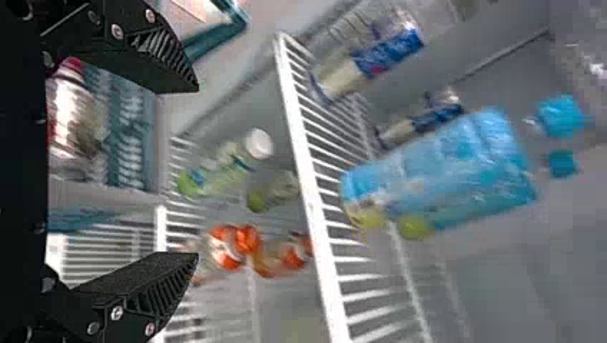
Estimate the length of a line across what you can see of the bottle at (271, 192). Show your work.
Actual size ≈ 4.4 cm
Endpoints: (268, 184), (278, 205)
Apparent size = sqrt((278 - 268)^2 + (205 - 184)^2) = 23 px
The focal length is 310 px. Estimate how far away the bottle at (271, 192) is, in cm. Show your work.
Distance from the camera = focal length * actual size / apparent size = 310 * 4.4 / 23 = 59.3 cm
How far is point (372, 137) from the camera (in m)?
0.473
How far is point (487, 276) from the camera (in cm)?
48.0
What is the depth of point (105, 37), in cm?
11.6
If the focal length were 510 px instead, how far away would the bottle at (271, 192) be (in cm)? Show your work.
Distance from the camera = focal length * actual size / apparent size = 510 * 4.4 / 23 = 97.6 cm
